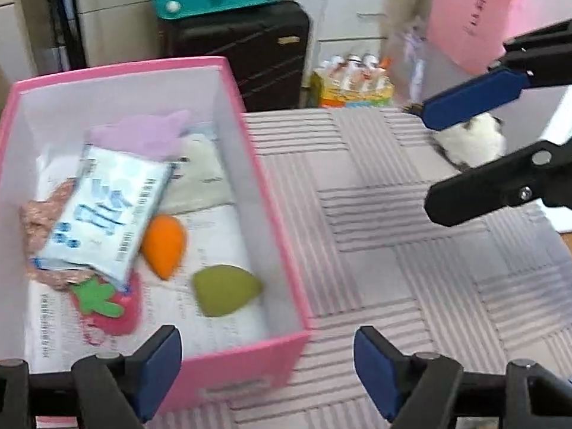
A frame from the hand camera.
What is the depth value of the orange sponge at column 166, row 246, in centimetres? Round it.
34 cm
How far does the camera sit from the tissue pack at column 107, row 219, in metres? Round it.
0.32 m
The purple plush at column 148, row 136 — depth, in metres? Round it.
0.38 m
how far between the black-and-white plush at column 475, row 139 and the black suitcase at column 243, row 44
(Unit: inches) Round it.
25 in
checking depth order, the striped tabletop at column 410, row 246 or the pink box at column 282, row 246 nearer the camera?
The pink box
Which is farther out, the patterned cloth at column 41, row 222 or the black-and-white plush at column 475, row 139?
The black-and-white plush
